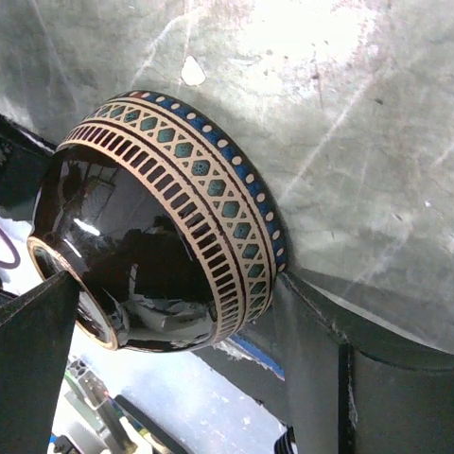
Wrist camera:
How wide is the bowl from the gripper's point of view? (Unit: m) Leave out the unit.
=> 0.069
Tell me the distance from the viewpoint to the bowl. (Unit: m) Leave out the unit.
=> 0.127
